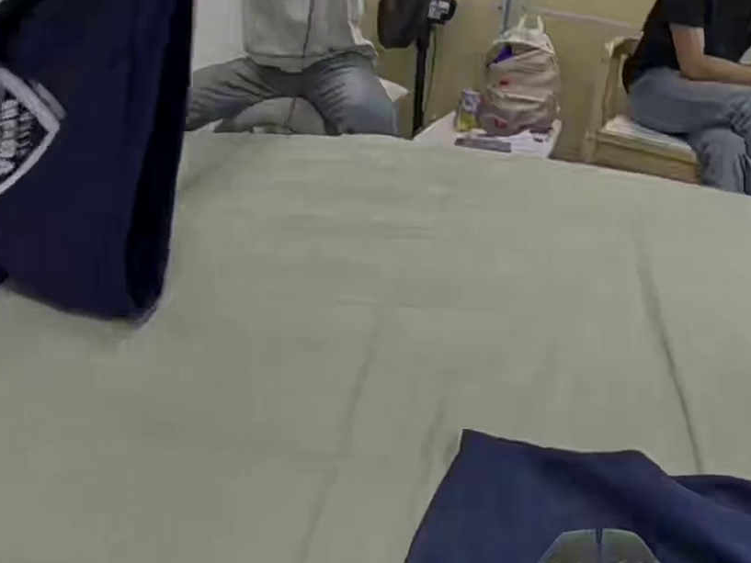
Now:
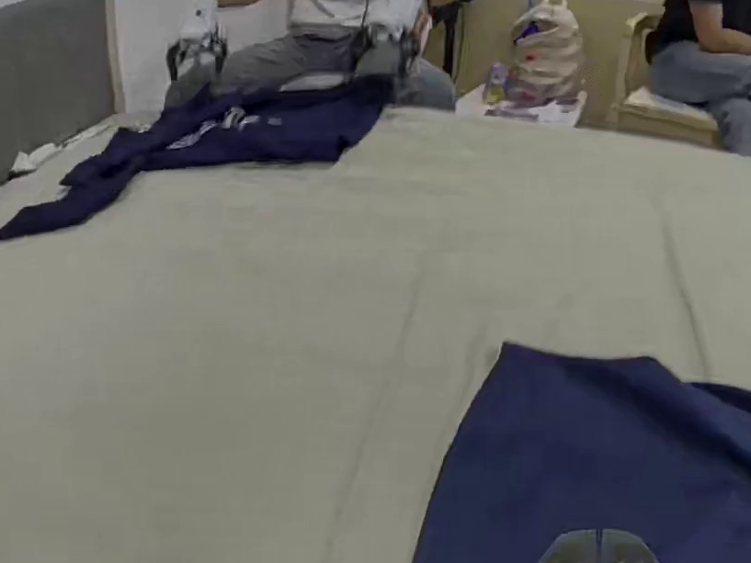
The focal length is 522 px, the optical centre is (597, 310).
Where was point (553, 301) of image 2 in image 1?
[524, 366]
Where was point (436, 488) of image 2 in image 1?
out of view
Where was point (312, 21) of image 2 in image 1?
[270, 49]
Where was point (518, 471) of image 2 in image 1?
out of view
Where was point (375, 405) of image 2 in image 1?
[321, 496]
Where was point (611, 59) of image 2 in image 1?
[588, 85]
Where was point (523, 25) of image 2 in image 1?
[497, 48]
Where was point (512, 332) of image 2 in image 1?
[477, 404]
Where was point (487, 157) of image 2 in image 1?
[454, 192]
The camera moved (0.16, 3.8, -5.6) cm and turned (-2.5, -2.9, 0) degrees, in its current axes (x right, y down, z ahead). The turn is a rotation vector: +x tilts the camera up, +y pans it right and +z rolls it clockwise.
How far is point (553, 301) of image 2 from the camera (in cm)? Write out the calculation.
Match in image 1: (524, 366)
Lens distortion: small
Without the rotation = (524, 366) rotated by (2.5, 2.9, 0) degrees = (551, 343)
Shift in y = 343 - 301 = 42 px
Pixels from centre = 343 - 310 = 33 px
Depth = (focal length * move down - pixels from centre * move ahead) / shift = (522 * 3.8 - 33 * (-5.6)) / 42 = (1983.6 - (-184.8)) / 42 = 2168.4 / 42 = 51.6 cm
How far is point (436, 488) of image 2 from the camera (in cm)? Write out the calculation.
Match in image 1: out of view, so can't triangulate
Estimated depth ~ 32.7 cm
